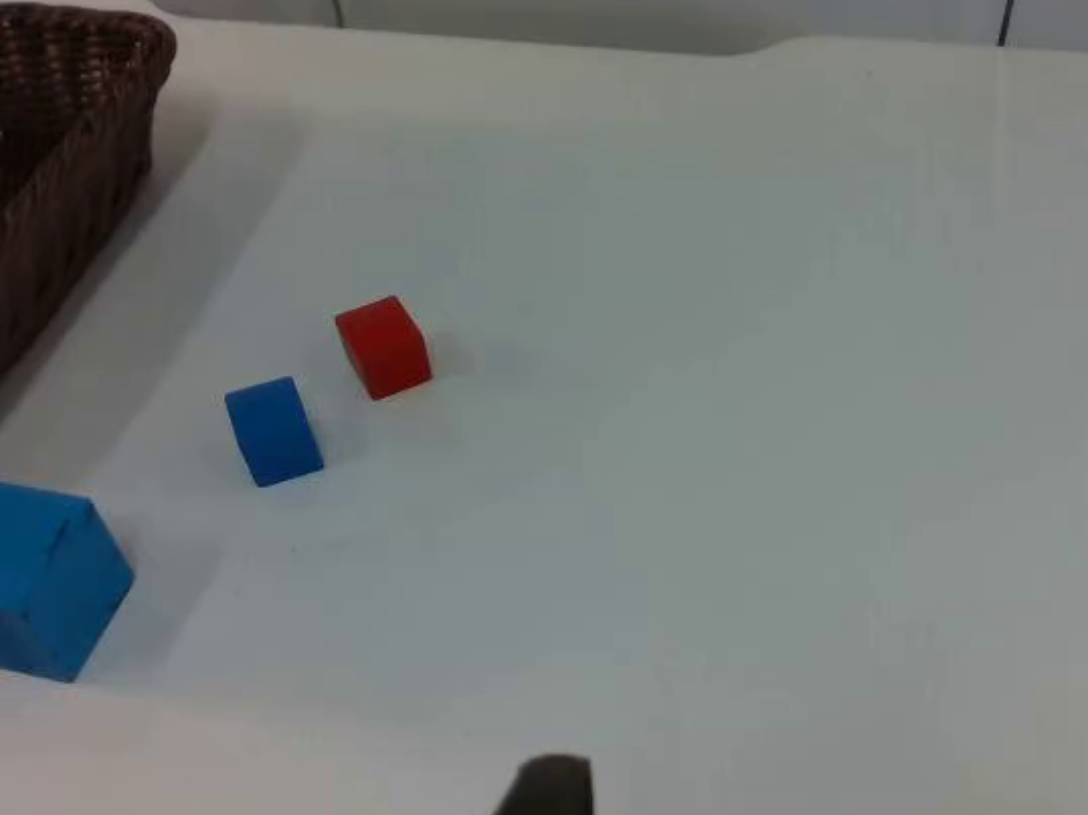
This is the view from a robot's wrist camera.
**How much is the width of the small red cube at pixel x=385, y=348 (m)? Round it. Just the number.**
0.03

**how long is the thing, the small blue cube at pixel x=274, y=429
In m, please. Round it. Just the number.**
0.04

**Could you tell me whether the small blue cube at pixel x=274, y=429 would fit into a gap 0.04 meters wide?**
Yes

**When you look at this photo, can you tell me which of the two, the big blue cube at pixel x=49, y=585 or the small red cube at pixel x=385, y=348, is positioned farther away from the camera that took it?**
small red cube

**At what distance from the camera does the small blue cube at pixel x=274, y=429 appear (m)? Round it. Just the number.**
0.50

